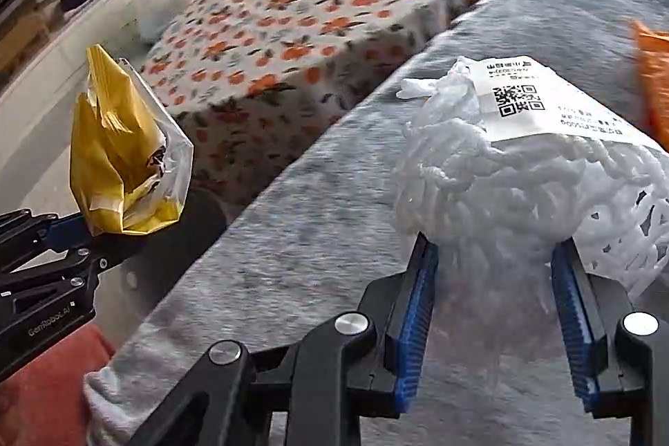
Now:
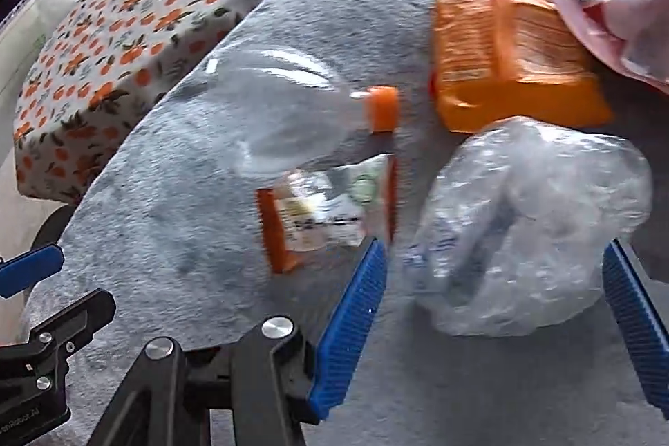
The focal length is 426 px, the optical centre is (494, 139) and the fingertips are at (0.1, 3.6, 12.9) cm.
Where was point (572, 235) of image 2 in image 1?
out of view
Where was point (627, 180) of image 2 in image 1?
out of view
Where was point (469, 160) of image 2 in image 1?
out of view
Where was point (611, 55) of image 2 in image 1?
out of view
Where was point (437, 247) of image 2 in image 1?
out of view
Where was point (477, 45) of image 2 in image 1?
out of view
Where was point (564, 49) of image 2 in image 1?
out of view
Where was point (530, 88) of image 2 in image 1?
out of view
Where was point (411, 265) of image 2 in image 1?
[664, 245]
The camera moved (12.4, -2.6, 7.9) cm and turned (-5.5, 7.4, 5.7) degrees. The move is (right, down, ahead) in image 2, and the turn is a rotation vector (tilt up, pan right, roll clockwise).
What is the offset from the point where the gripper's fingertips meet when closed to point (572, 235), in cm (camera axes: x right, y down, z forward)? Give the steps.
Match in image 1: out of view, so can't triangulate
Estimated depth ~ 19.4 cm
Right of the camera ~ 3.7 cm
Down from the camera ~ 4.5 cm
Offset = (right, down, depth) - fingertips = (3.7, 4.5, 19.4) - (0.1, 3.6, 12.9) = (3.6, 0.9, 6.5) cm
Between the fingers? no
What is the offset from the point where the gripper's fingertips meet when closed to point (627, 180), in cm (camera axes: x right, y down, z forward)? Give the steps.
Match in image 1: out of view, so can't triangulate
Estimated depth ~ 19.1 cm
Right of the camera ~ 6.2 cm
Down from the camera ~ 1.9 cm
Offset = (right, down, depth) - fingertips = (6.2, 1.9, 19.1) - (0.1, 3.6, 12.9) = (6.1, -1.7, 6.2) cm
Between the fingers? no
